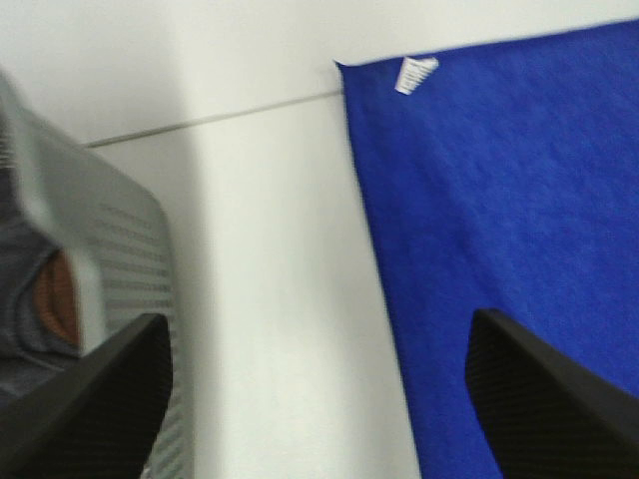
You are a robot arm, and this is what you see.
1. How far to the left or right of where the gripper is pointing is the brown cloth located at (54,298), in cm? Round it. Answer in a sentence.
The horizontal offset in the image from the tool tip to the brown cloth located at (54,298) is 17 cm to the left.
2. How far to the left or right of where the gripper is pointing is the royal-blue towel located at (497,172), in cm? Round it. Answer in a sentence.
The horizontal offset in the image from the tool tip to the royal-blue towel located at (497,172) is 14 cm to the right.
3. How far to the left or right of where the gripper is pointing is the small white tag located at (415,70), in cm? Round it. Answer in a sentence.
The horizontal offset in the image from the tool tip to the small white tag located at (415,70) is 8 cm to the right.
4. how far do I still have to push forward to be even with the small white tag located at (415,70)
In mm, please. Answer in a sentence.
The fingertips would draw level with the small white tag located at (415,70) after a forward move of 309 mm.
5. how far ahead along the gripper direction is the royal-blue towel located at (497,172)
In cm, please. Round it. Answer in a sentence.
Looking down the gripper's axis, the fingertips are behind the royal-blue towel located at (497,172) by 26 cm.
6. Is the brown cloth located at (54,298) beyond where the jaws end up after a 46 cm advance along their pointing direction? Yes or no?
No.
